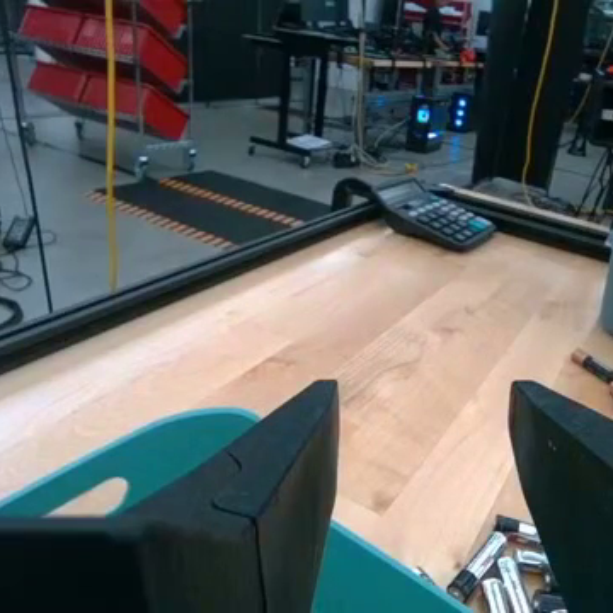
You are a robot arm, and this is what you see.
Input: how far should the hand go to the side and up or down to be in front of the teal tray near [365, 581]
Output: 0.6 in left, 3.4 in down.
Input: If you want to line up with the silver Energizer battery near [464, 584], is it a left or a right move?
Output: Right.
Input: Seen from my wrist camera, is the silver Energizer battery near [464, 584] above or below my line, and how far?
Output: 5.7 in down.
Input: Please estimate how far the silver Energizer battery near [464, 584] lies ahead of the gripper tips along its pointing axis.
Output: 3.8 in.
